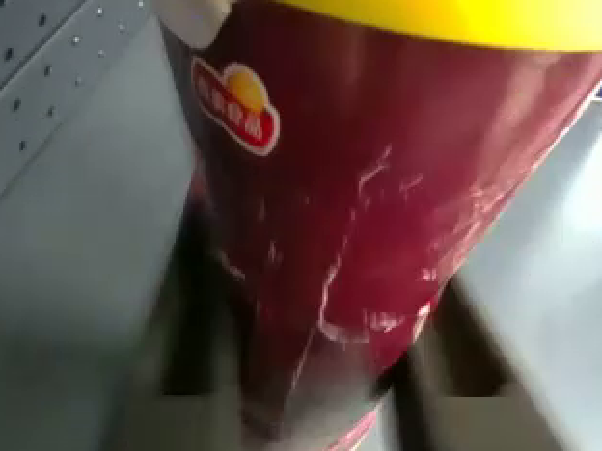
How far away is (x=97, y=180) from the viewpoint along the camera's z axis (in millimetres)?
297

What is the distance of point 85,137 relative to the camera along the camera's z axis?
0.31 meters

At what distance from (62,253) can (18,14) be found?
101mm

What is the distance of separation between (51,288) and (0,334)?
2.7 cm

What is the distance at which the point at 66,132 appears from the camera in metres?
0.31

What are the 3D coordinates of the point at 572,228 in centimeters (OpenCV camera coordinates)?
(13.9, 0.2, 34.0)

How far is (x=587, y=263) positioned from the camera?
12.85 inches

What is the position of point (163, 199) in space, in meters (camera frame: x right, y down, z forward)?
(-0.066, -0.012, 0.298)

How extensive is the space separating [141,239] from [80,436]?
0.299 feet

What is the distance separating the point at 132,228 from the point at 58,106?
0.267 ft

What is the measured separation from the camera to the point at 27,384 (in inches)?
8.95

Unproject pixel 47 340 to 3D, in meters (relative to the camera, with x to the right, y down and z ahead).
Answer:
(-0.098, 0.045, 0.239)

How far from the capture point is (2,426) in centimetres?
21.6

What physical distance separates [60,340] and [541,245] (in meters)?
0.23

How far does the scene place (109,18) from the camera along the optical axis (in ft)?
1.11

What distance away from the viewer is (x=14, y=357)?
0.762 ft

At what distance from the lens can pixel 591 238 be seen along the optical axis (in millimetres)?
338
